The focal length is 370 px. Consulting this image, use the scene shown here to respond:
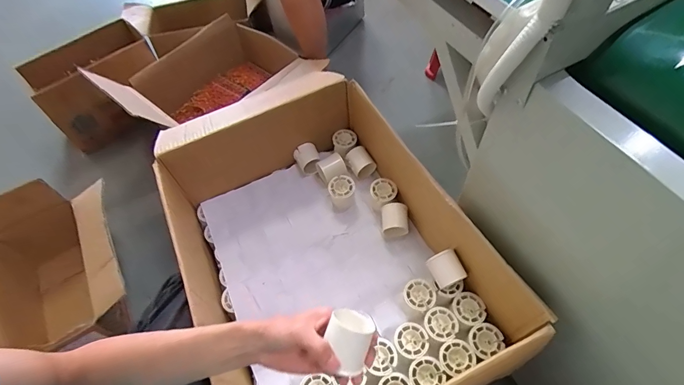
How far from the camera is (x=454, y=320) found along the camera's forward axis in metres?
0.628

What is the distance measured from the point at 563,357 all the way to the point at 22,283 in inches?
52.61

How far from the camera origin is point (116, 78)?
4.278 ft

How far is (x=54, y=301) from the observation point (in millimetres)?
1058

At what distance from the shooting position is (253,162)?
2.758 feet

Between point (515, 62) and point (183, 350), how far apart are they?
49.6cm

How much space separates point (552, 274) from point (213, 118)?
2.730ft

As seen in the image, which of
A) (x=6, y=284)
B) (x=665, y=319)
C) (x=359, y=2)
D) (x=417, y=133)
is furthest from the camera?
(x=359, y=2)

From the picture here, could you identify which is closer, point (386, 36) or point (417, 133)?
point (417, 133)

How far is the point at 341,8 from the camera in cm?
140.6

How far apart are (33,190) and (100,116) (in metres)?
0.498

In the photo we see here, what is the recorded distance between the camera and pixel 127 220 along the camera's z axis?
120.4cm

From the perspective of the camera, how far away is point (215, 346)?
0.438 metres

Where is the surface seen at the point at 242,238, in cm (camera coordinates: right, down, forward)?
(-20.8, 9.7, 78.3)

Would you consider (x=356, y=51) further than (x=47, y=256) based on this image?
Yes

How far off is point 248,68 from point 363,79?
52.3 cm

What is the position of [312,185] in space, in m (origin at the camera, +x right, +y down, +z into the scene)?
(-0.066, -0.017, 0.852)

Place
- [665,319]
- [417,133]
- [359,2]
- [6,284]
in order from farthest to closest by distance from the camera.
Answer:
[359,2], [417,133], [6,284], [665,319]

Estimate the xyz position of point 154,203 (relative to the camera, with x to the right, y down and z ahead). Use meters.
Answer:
(-0.595, 0.035, 1.190)

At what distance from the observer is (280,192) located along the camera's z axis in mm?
838

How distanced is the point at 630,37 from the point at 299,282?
2.007ft

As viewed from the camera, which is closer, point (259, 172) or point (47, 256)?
point (259, 172)

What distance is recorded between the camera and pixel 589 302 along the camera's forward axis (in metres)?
0.742
